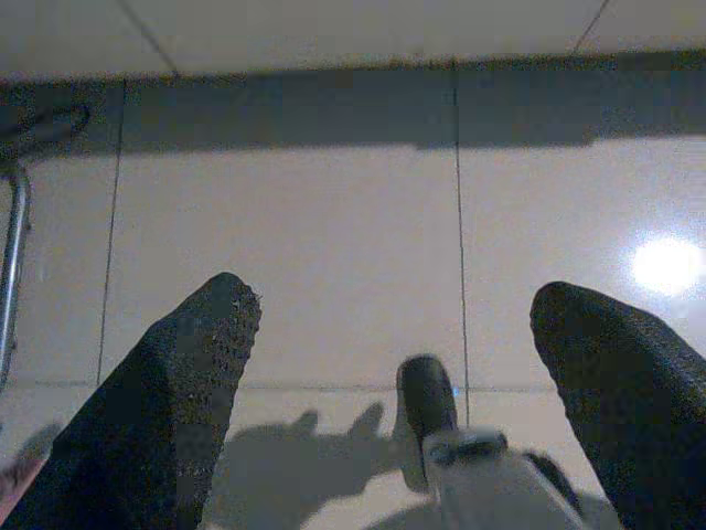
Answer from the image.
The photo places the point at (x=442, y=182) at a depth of 66.7 centimetres.
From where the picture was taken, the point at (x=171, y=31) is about 58.6 centimetres away.
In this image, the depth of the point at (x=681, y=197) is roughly 63.3 centimetres.
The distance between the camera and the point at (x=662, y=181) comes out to 63.8 centimetres.
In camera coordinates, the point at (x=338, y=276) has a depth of 66.2 centimetres.
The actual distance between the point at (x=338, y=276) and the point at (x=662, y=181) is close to 49.0 centimetres.
